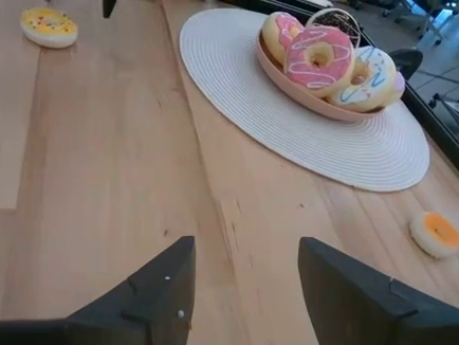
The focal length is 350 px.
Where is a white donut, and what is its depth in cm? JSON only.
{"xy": [364, 95], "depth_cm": 40.1}
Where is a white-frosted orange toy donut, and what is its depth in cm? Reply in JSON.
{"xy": [281, 26], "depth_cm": 42.9}
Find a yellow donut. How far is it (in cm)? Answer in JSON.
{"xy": [49, 28], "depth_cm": 31.5}
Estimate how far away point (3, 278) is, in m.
0.187
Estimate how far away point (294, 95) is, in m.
0.403
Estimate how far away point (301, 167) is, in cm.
34.5
